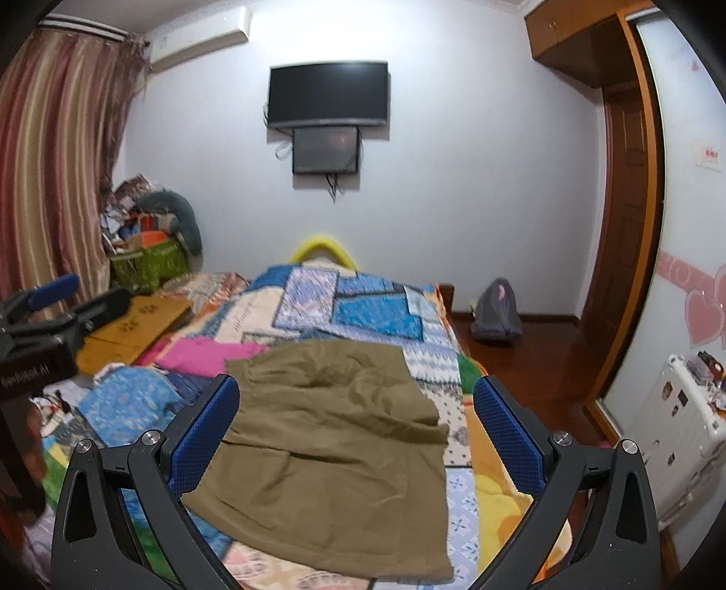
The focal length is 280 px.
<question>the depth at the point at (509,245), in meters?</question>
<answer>Close to 1.677 meters.</answer>
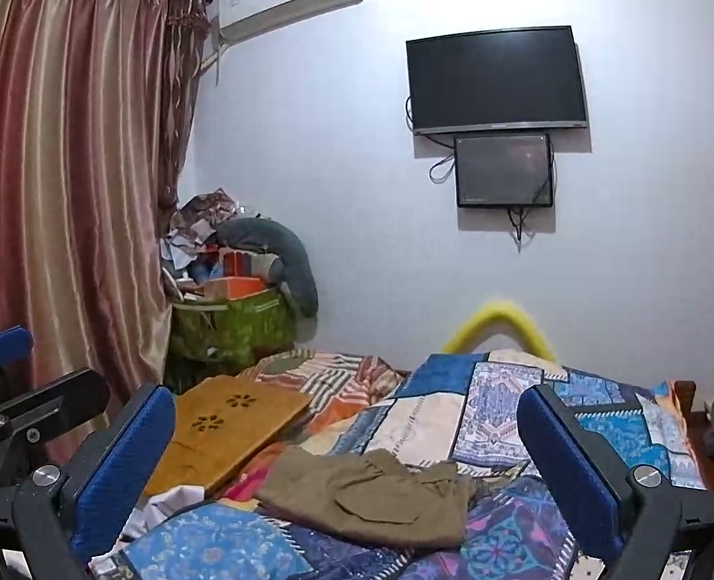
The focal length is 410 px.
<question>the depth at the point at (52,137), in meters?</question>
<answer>Close to 1.282 meters.</answer>
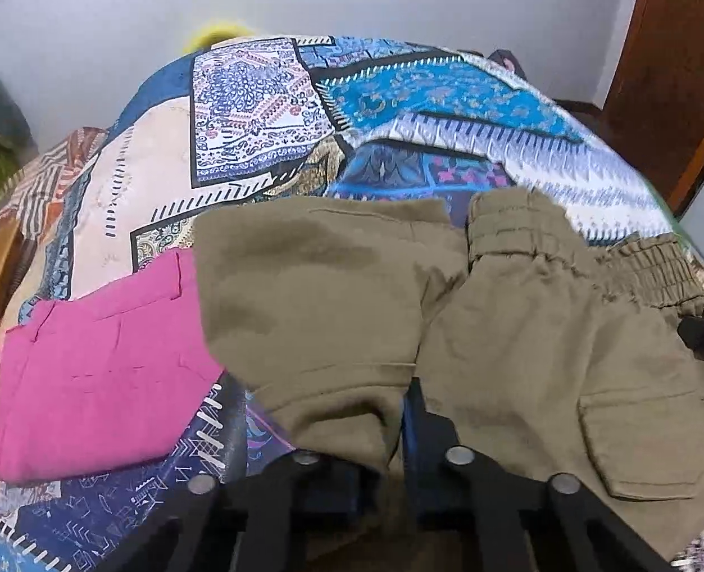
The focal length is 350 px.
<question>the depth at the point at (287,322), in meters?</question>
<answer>Close to 0.106 meters.</answer>
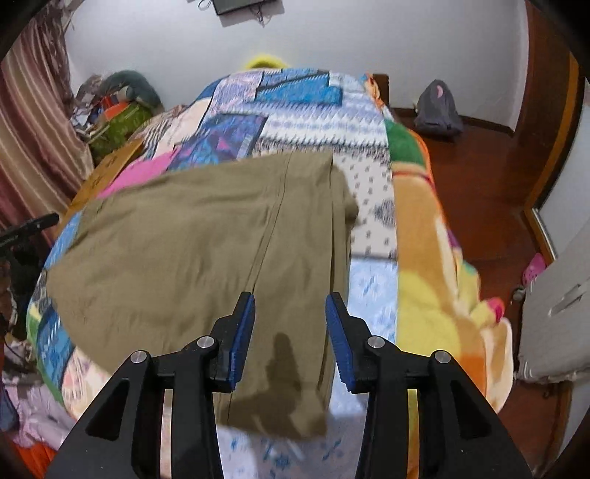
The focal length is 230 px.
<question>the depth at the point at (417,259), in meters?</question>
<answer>Close to 0.214 meters.</answer>
